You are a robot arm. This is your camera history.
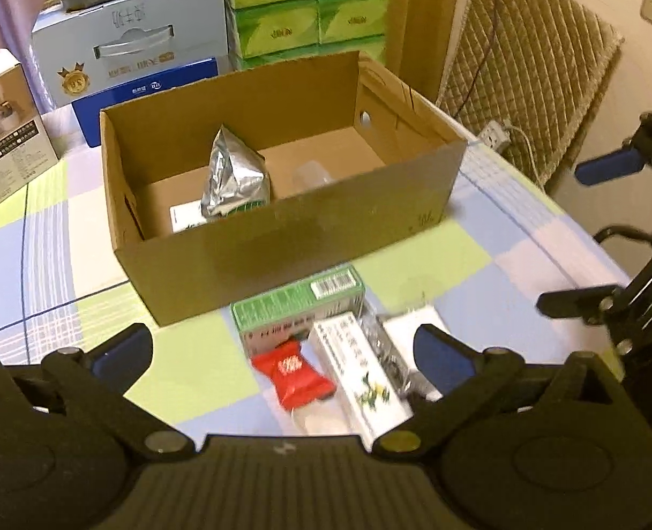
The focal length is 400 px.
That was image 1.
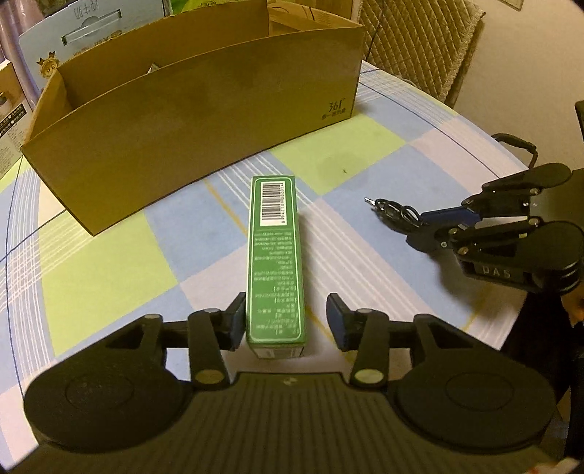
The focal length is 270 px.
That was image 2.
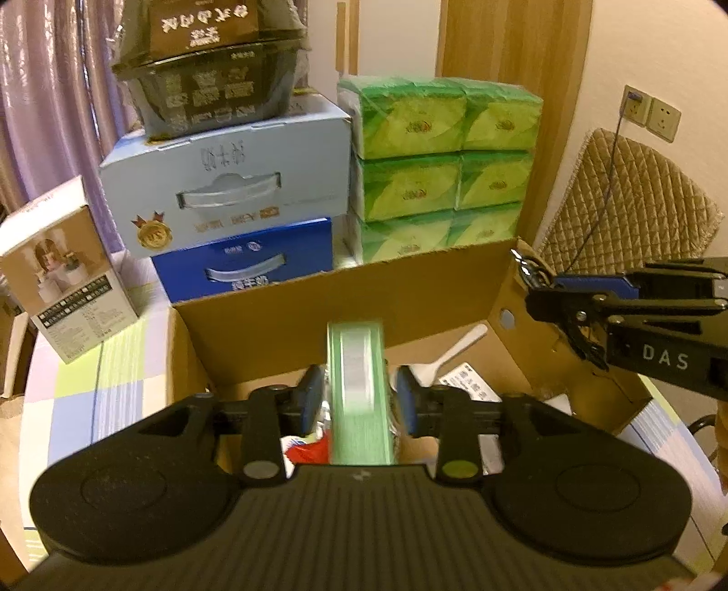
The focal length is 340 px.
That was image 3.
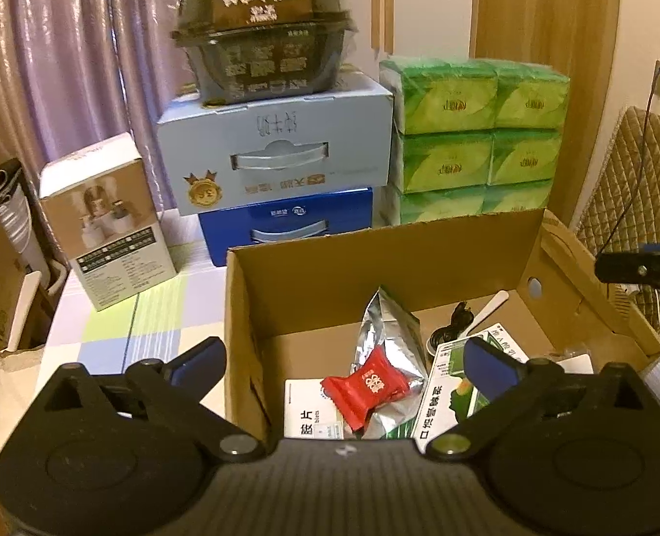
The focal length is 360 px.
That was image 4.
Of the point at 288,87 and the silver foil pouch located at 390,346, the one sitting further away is the point at 288,87.
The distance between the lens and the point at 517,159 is 44.8cm.
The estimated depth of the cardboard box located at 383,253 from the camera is 34.2cm.
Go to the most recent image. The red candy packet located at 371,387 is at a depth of 27.5cm.
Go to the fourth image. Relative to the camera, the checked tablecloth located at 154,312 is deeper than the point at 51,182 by 10.5cm.
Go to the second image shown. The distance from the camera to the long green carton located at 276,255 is 14.6cm.
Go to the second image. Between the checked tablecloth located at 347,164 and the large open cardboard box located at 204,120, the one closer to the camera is the large open cardboard box.
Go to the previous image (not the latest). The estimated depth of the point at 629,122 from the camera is 57.7cm.
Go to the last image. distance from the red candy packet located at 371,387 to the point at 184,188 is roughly 30.7cm
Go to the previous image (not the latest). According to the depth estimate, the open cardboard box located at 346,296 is 29.2cm from the camera.
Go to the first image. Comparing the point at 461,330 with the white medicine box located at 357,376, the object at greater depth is the point at 461,330.
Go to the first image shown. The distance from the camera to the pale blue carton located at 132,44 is 43.2cm.
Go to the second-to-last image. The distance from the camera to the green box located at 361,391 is 12.5cm.
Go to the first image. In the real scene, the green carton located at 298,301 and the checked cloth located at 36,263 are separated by 33.6cm, point to point.
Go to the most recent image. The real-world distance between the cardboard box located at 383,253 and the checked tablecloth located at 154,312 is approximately 30.1cm.
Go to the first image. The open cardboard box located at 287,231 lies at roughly 33.8cm from the camera.
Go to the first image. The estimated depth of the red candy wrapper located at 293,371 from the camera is 32.8cm.
